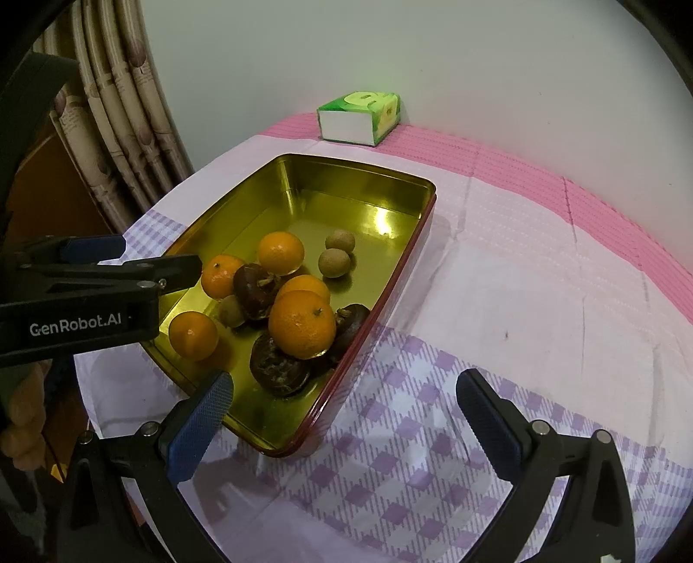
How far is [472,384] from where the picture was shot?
0.298ft

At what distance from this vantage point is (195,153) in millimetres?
794

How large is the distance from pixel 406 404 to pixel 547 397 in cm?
11.1

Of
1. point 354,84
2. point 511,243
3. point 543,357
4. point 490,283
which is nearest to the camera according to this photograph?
point 543,357

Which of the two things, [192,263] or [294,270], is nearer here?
[192,263]

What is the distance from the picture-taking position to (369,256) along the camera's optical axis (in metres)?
0.221

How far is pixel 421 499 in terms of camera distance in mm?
118

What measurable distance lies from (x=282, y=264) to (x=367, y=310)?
7.8cm

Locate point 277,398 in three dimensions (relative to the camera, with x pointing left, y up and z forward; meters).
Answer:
(0.043, -0.066, 0.159)

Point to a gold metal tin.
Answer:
(403, 243)

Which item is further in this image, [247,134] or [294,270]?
[247,134]

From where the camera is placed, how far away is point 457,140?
0.362m

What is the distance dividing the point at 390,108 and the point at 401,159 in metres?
0.117

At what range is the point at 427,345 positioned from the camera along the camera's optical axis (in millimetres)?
175

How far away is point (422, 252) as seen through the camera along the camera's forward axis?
22.3 centimetres

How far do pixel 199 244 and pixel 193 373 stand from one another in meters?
0.112

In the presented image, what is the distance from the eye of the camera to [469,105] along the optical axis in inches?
12.43

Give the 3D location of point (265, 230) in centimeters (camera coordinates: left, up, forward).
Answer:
(7.9, 6.5, 24.9)
